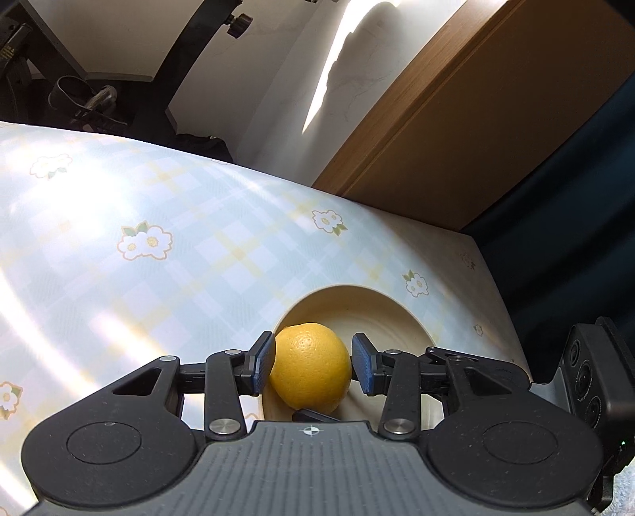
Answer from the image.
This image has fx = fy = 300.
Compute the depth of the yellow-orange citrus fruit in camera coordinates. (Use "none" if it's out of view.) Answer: 6.5 inches.
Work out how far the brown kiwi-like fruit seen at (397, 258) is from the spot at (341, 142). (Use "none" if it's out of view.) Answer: none
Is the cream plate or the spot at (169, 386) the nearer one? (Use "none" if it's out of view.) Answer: The spot at (169, 386).
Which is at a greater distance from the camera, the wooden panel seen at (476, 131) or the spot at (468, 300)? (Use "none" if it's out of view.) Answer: The spot at (468, 300).
